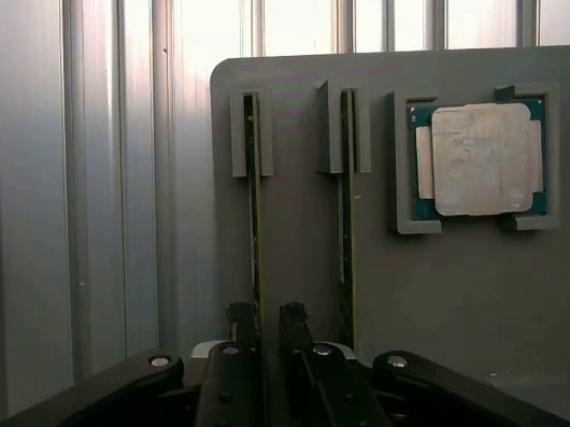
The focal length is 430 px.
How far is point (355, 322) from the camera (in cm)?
15.9
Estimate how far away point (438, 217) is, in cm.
16.8
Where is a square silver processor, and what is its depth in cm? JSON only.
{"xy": [487, 144], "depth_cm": 16.3}
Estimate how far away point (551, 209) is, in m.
0.166
